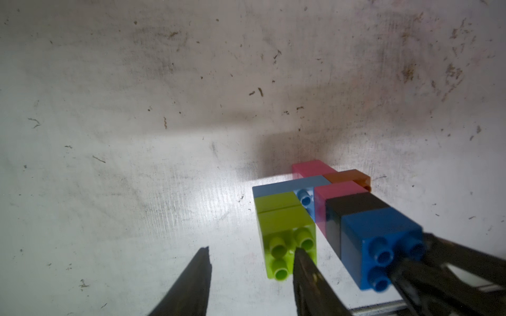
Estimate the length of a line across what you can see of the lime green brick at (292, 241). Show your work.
True span ~ 3.1 cm
Endpoints: (262, 247), (315, 238)
Span in pixels = sqrt((315 - 262)**2 + (247 - 238)**2) = 54 px
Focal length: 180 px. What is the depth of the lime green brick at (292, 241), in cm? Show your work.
Distance = focal length * true span / span in pixels = 180 * 3.1 / 54 = 10.3 cm
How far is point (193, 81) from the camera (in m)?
0.165
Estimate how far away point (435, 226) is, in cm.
23.2
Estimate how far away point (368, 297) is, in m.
0.255
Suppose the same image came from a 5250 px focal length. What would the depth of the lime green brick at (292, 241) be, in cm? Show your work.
Distance = focal length * true span / span in pixels = 5250 * 3.1 / 54 = 301.4 cm
